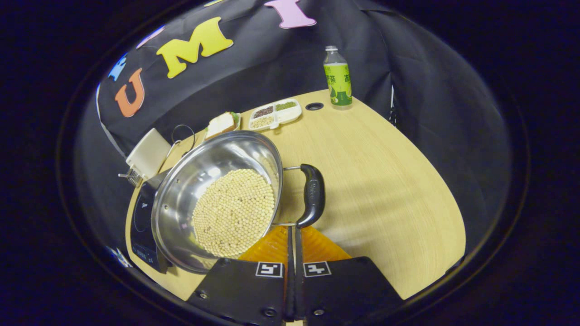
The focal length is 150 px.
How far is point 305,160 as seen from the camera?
0.258 metres

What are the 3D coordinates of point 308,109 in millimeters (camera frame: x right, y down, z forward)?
(50, -184, 386)

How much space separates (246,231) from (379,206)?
0.622 feet

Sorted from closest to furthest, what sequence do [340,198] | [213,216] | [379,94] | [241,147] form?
1. [340,198]
2. [213,216]
3. [241,147]
4. [379,94]

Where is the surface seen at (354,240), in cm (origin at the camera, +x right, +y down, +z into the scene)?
(7.5, 10.1, 14.2)

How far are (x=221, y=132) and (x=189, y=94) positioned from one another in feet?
1.297

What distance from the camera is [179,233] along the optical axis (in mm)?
188

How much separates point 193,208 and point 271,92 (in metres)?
0.607

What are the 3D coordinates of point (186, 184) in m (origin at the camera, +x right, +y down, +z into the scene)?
(-0.224, 0.045, 0.252)

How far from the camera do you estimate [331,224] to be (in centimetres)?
16.6

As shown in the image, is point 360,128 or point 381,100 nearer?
point 360,128

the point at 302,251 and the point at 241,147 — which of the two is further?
the point at 241,147

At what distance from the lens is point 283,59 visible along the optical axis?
0.464 meters

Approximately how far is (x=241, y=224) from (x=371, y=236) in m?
0.181

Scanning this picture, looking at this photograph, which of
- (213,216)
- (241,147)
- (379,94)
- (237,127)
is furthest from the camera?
(379,94)

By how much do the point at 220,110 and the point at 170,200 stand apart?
1.795 ft

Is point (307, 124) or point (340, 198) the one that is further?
point (307, 124)

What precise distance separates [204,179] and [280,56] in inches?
24.13

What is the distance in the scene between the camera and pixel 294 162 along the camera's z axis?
261mm

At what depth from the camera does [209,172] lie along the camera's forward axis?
276 mm

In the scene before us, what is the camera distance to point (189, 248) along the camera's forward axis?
0.167 meters

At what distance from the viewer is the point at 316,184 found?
0.131 metres

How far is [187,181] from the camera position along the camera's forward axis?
255 mm
